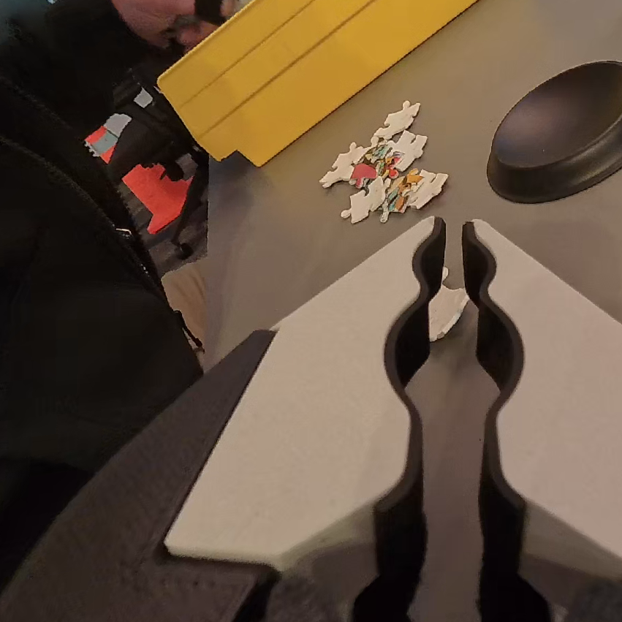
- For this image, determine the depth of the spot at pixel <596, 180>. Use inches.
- 8.9 inches.
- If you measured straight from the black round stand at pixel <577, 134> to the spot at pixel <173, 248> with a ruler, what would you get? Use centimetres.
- 284.6 centimetres.
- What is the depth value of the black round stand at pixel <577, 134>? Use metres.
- 0.235 metres.
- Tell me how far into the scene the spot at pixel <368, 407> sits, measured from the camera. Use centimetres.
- 8.2 centimetres.
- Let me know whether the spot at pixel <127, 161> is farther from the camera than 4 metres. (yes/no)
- No.
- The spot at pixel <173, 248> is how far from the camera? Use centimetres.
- 298.3 centimetres.
